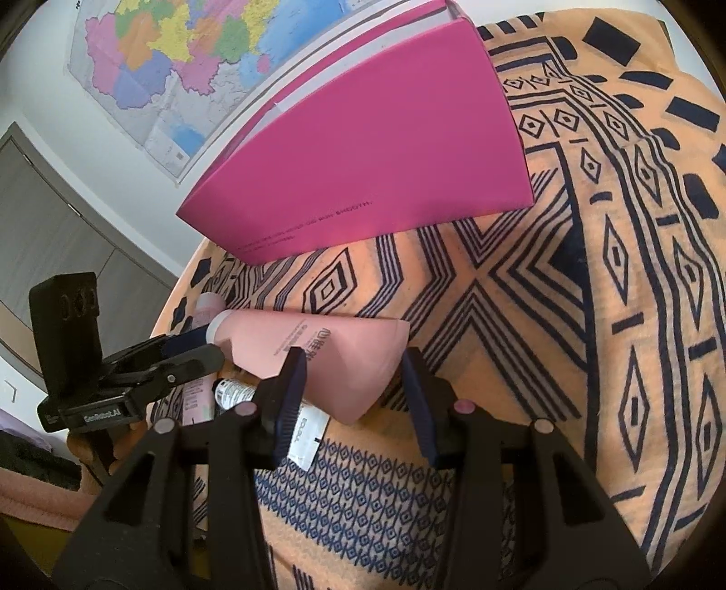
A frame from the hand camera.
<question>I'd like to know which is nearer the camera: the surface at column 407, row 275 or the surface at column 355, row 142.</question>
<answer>surface at column 355, row 142</answer>
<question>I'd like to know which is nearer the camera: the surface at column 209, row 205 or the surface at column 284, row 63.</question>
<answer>surface at column 209, row 205</answer>
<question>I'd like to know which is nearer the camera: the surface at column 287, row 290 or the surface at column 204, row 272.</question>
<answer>surface at column 287, row 290</answer>
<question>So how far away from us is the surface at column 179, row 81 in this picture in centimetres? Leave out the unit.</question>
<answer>36</answer>
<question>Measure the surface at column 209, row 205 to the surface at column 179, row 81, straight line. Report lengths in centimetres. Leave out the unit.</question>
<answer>43</answer>
